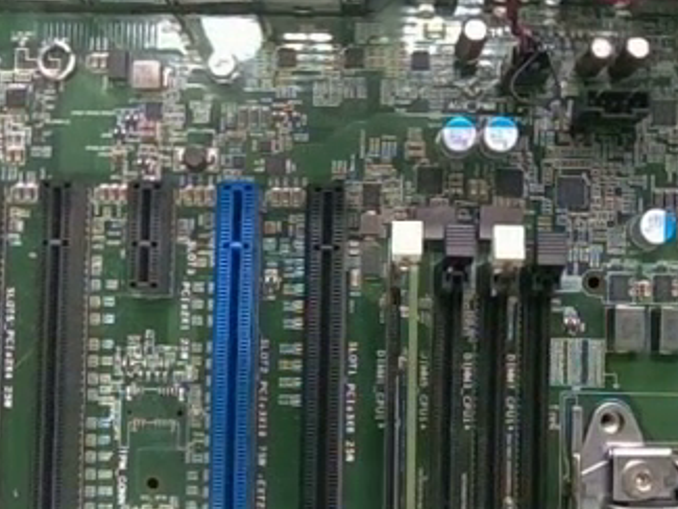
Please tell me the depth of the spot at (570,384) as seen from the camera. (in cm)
18.9 cm

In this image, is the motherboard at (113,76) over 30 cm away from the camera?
No

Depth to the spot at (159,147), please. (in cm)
19.9 cm

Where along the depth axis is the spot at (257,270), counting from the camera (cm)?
19.4 cm

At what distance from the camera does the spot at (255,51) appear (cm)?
20.1 cm

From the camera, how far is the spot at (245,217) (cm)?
19.3 cm

